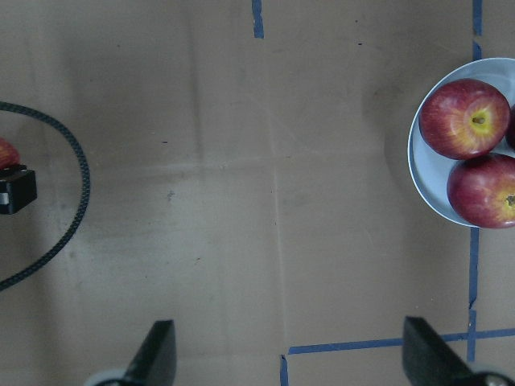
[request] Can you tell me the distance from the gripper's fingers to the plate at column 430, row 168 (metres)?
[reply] 0.327 m from the fingertips.
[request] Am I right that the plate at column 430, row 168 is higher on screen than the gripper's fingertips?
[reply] Yes.
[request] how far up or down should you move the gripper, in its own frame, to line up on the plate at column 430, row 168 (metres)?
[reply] It's 0.059 m up in the gripper's frame.
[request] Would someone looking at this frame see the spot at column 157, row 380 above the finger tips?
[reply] No.
